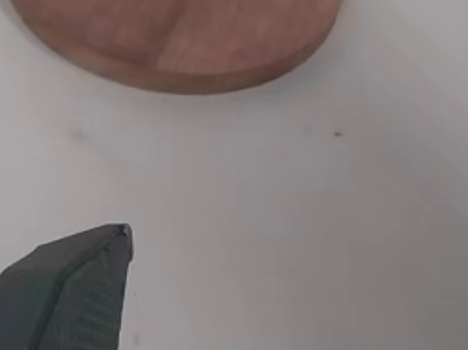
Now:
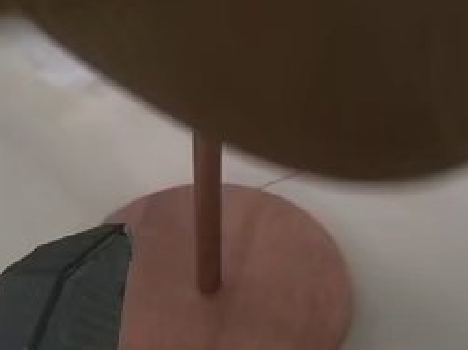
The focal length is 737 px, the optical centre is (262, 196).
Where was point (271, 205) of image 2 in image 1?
out of view
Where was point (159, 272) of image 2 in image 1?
out of view
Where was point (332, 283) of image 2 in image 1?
out of view
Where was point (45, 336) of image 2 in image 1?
on the gripper
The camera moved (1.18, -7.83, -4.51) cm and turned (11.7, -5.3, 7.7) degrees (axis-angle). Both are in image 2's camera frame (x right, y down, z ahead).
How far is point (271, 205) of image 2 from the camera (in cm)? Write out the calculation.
In image 1: out of view, so can't triangulate
Depth ≈ 39.0 cm
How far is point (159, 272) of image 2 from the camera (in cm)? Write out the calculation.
In image 1: out of view, so can't triangulate
Depth ≈ 35.9 cm
